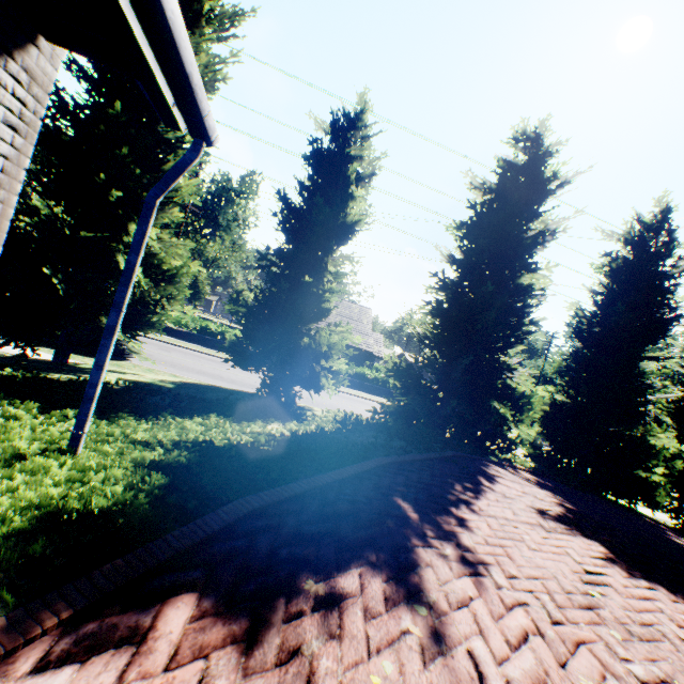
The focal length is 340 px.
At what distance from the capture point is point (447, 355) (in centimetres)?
1069

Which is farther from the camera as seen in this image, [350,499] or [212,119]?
[350,499]

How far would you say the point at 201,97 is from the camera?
2.65 m

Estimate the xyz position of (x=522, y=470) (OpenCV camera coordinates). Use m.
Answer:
(4.84, 3.46, 9.19)

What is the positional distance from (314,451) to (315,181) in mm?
7526

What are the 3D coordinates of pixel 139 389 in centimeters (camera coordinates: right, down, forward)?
(-440, 103, 743)

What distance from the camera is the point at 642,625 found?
3.04 metres

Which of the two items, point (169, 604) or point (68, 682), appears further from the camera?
point (169, 604)

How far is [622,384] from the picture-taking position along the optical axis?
38.6 ft

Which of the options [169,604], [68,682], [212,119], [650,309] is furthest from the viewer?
[650,309]

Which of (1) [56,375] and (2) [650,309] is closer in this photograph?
(1) [56,375]

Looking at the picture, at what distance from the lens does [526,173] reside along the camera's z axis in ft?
32.2

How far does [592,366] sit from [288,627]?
43.9 feet

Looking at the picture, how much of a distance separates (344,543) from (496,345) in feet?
32.3

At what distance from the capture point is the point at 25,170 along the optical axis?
9.99 feet

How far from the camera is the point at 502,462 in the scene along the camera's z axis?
348 inches

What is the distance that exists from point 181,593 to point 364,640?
1126 mm

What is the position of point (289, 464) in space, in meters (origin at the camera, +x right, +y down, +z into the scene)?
(-0.71, 1.63, 4.56)

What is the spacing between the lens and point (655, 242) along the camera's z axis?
39.7ft

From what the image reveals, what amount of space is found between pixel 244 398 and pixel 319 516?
6.37 meters

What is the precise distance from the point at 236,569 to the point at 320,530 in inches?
34.6

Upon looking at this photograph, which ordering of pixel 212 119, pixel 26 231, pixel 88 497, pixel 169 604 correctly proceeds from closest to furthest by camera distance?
pixel 169 604 → pixel 88 497 → pixel 212 119 → pixel 26 231

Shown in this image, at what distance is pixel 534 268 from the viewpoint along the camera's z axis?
9922mm
